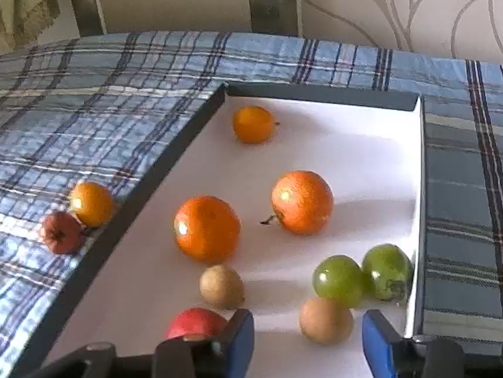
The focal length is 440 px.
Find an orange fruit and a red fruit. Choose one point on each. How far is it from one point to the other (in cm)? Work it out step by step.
Orange fruit: at (207, 226), depth ~ 24.5 cm
Red fruit: at (197, 322), depth ~ 19.2 cm
Gap across the image ~ 4.3 cm
Depth gap = 24.5 - 19.2 = 5.3 cm
Distance = sqrt(gap across the image**2 + depth gap**2) = sqrt(4.3**2 + 5.3**2) = 6.8 cm
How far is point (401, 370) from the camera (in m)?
0.09
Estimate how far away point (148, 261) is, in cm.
26.2
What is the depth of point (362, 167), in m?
0.33
